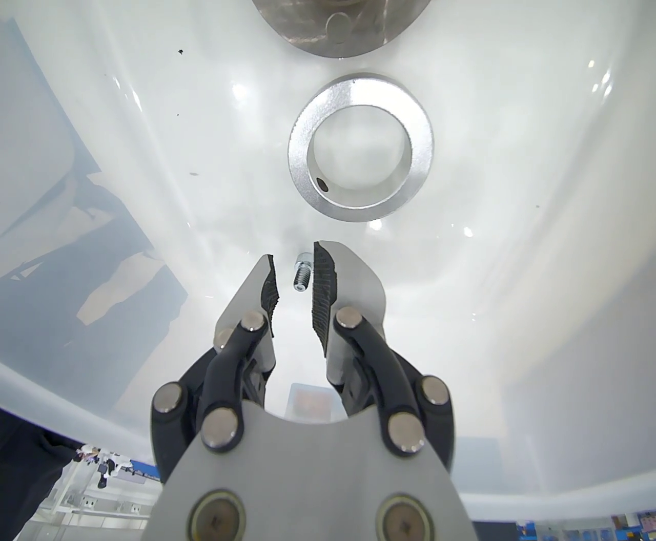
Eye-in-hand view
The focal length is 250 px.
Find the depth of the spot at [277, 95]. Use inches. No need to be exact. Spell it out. three inches
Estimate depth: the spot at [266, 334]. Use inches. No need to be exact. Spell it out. three inches
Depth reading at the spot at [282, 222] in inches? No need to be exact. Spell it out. five inches
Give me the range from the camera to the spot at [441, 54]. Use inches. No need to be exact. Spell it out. three inches
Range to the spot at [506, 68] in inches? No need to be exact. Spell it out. three inches
